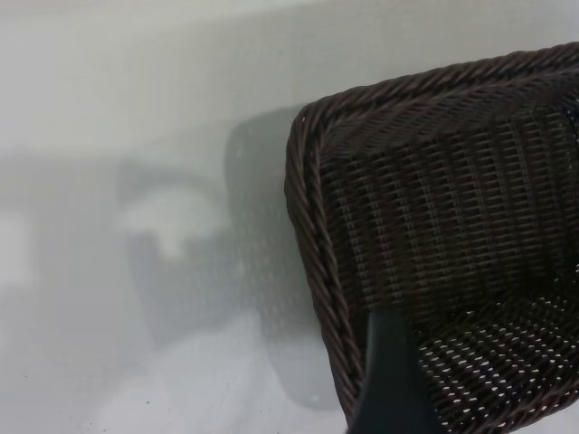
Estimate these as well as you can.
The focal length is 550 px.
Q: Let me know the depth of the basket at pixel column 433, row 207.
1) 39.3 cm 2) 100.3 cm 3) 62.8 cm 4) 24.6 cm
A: 1
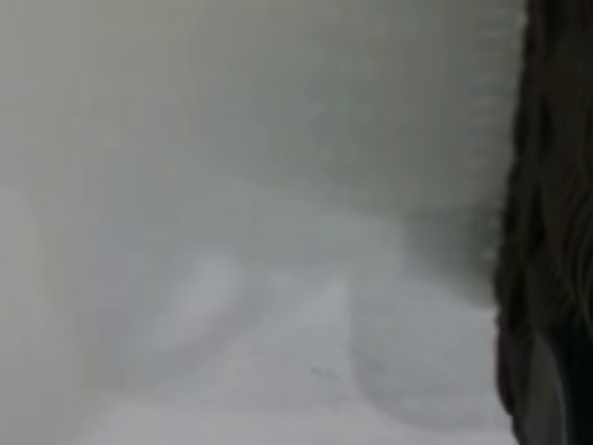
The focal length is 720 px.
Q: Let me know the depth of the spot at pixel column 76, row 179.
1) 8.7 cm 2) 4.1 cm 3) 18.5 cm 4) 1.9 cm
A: 3
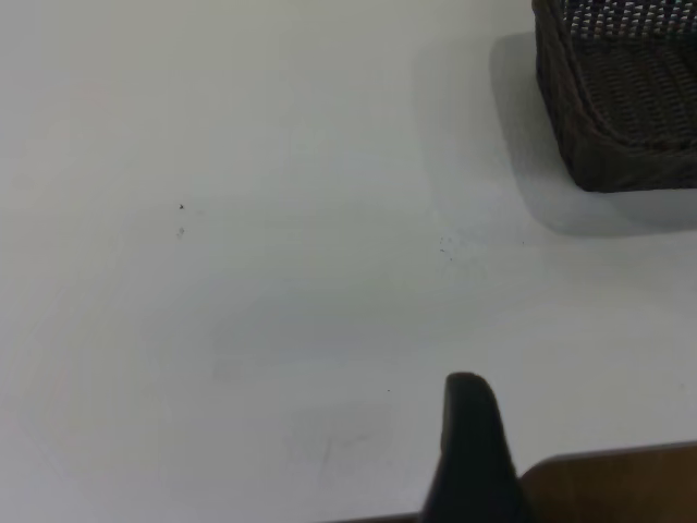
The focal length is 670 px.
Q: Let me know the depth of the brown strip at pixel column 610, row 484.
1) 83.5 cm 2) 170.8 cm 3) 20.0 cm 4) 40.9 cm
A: 4
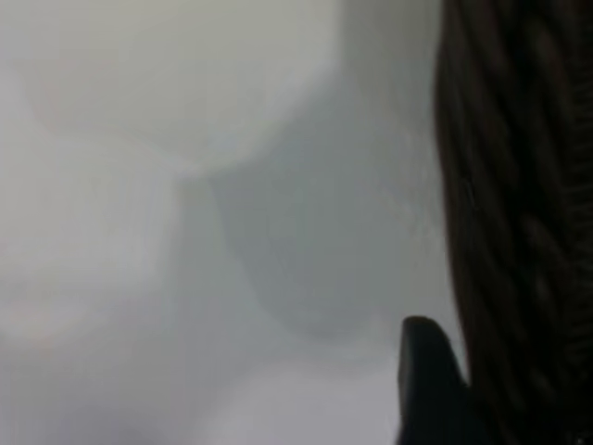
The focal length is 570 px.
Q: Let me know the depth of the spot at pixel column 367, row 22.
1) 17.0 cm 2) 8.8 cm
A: 1
